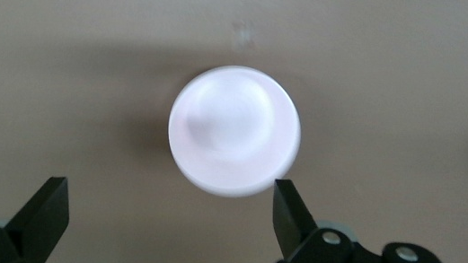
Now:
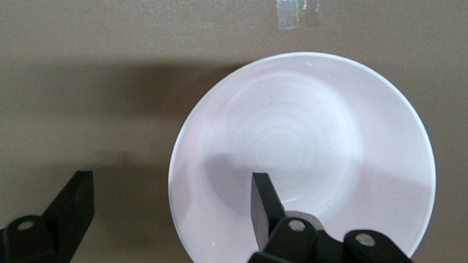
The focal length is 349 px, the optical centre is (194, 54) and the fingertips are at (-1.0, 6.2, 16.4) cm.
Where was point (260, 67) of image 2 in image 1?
[219, 70]
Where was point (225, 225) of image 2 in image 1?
[197, 153]
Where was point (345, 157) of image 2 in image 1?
[264, 122]
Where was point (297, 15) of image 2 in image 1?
[243, 44]
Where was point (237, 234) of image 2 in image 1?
[203, 157]
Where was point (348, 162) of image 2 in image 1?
[265, 125]
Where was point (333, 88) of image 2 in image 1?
[260, 86]
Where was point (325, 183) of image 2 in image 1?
[253, 134]
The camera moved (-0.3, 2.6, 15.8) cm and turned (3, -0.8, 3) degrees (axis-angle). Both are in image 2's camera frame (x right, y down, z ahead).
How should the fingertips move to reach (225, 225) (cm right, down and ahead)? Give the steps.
Match in image 1: (197, 153)
Lens distortion: small
With the camera's turn undone = (197, 153) rotated by (-3, 0.8, -3) degrees = (208, 173)
Parallax in y = 173 − 225 = -52 px
Pixels from centre = 173 − 54 = 119 px
Depth = (focal length × move down − pixels from centre × move ahead) ÷ parallax = (349 × 2.6 − 119 × 15.8) ÷ (-52) = (907.4 − 1880.2) ÷ (-52) = -972.8 ÷ (-52) = 18.7 cm
Right of the camera = (x − centre x) × depth ÷ focal length = (225 − 194) × 18.7 ÷ 349 = 1.7 cm
Down from the camera = (y − centre y) × depth ÷ focal length = (225 − 54) × 18.7 ÷ 349 = 9.2 cm
Offset = (right, down, depth) − fingertips = (1.7, 9.2, 18.7) − (-1.0, 6.2, 16.4) = (2.7, 3.0, 2.3) cm
Is that point where the fingertips would close? no
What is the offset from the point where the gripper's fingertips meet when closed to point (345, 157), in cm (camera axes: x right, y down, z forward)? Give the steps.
Match in image 1: (264, 122)
Lens distortion: small
With the camera's turn undone = (264, 122) rotated by (-3, 0.8, -3) degrees = (274, 137)
Parallax in x = 274 − 345 = -71 px
Pixels from centre = 274 − 194 = 80 px
Depth = (focal length × move right − pixels from centre × move ahead) ÷ parallax = (349 × (-0.3) − 80 × 15.8) ÷ (-71) = (-104.7 − 1264) ÷ (-71) = -1368.7 ÷ (-71) = 19.3 cm
Right of the camera = (x − centre x) × depth ÷ focal length = (345 − 194) × 19.3 ÷ 349 = 8.4 cm
Down from the camera = (y − centre y) × depth ÷ focal length = (157 − 54) × 19.3 ÷ 349 = 5.7 cm
Offset = (right, down, depth) − fingertips = (8.4, 5.7, 19.3) − (-1.0, 6.2, 16.4) = (9.4, -0.5, 2.9) cm
Is that point where the fingertips would close? no
